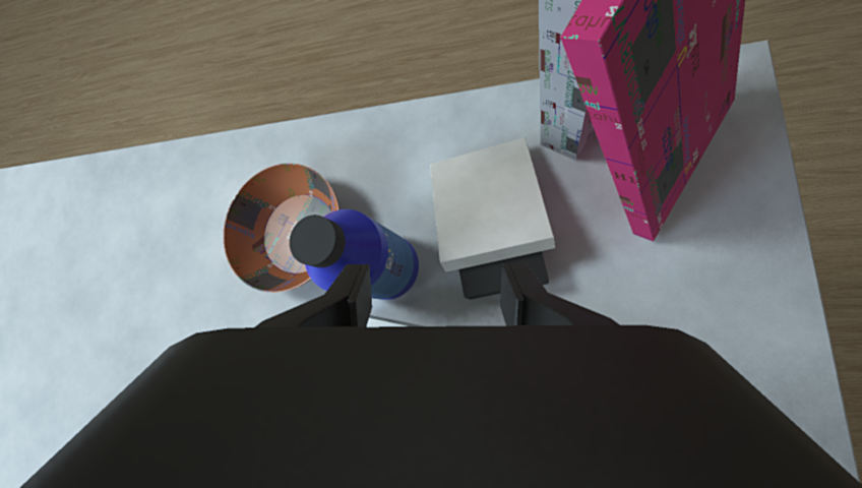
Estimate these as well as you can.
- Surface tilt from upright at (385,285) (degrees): 0
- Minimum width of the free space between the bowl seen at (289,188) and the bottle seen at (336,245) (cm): 0.7
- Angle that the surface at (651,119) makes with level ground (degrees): 71
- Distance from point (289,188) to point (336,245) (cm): 17.3
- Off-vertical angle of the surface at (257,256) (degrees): 39
